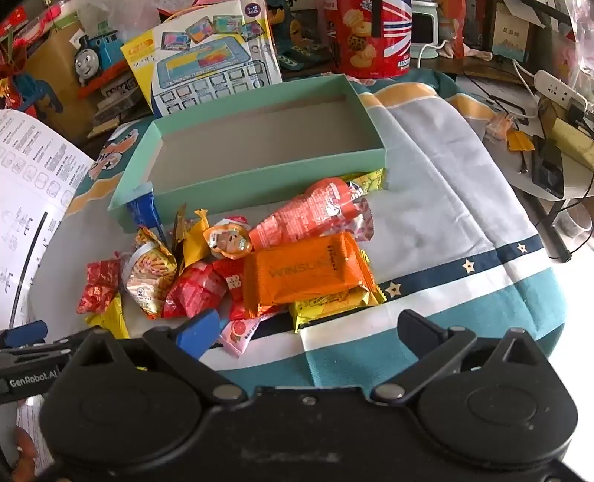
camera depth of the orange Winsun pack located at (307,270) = 239 millimeters
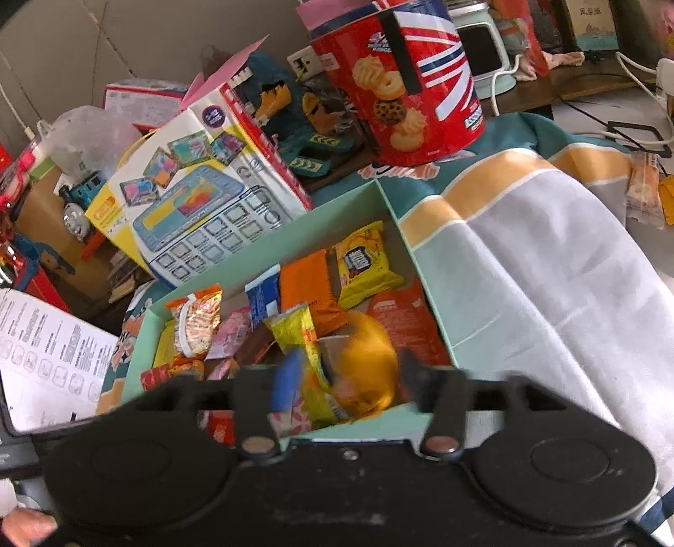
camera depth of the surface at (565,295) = 209 millimeters
